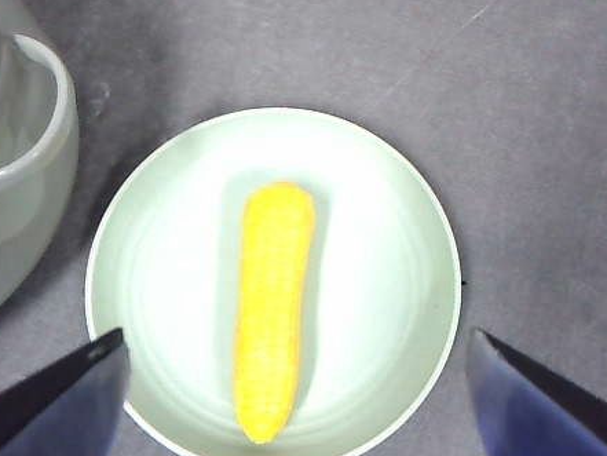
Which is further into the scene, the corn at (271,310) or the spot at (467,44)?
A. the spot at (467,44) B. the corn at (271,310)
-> A.
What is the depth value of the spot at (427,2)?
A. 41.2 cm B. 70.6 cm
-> A.
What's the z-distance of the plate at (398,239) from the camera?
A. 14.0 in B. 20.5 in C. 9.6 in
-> A.
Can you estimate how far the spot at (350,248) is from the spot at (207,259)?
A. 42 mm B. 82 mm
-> B.
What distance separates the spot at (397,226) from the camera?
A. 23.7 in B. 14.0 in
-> B.
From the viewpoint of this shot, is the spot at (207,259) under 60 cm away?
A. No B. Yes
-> B.
